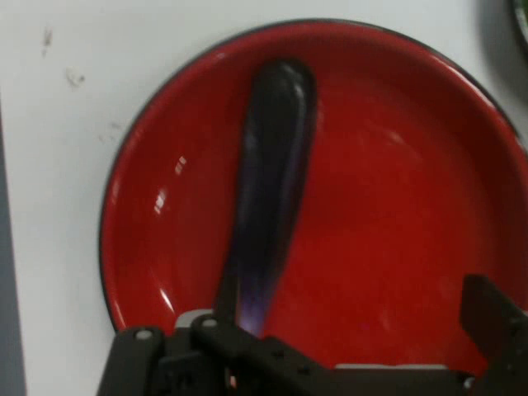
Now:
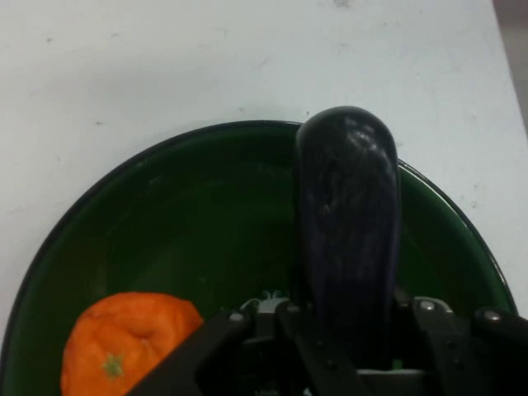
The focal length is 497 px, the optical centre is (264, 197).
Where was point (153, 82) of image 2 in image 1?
out of view
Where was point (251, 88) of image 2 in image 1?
out of view
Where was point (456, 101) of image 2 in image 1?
out of view
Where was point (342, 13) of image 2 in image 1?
out of view
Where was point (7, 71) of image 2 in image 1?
out of view
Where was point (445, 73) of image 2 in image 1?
out of view
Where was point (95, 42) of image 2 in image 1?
out of view
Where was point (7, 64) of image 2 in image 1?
out of view
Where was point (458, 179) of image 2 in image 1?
out of view
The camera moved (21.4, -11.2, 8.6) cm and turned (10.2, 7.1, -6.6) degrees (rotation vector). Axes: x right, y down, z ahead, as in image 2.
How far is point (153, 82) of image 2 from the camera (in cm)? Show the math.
Same point in image 1: out of view, so can't triangulate
Estimated depth ≈ 28.0 cm
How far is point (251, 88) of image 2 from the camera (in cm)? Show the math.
Same point in image 1: out of view, so can't triangulate
Estimated depth ≈ 27.9 cm
